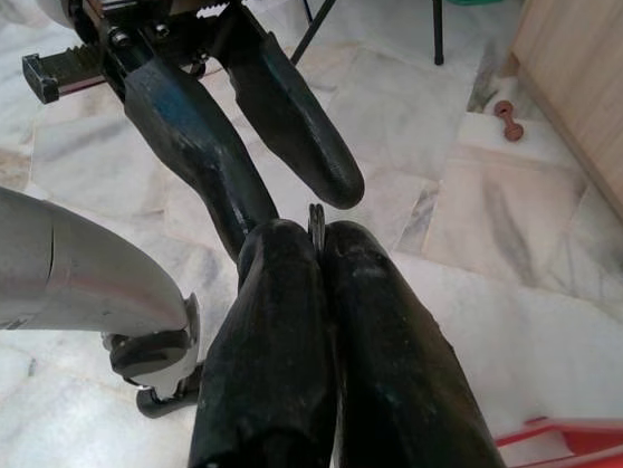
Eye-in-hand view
The distance from the camera to pixel <470, 145> comes out to 103.0 cm.
The depth offset of pixel <495, 122> relative to pixel <3, 250> is 78.9 cm.
The depth at pixel <519, 178> is 98.3 cm.
The camera is separated from pixel <34, 142> by 109.0 cm.
Between pixel <201, 255> and pixel <304, 263>, the one more in the foreground is pixel <304, 263>.
The distance separating pixel <201, 255> and pixel <34, 142> is roughly 56.2 cm.
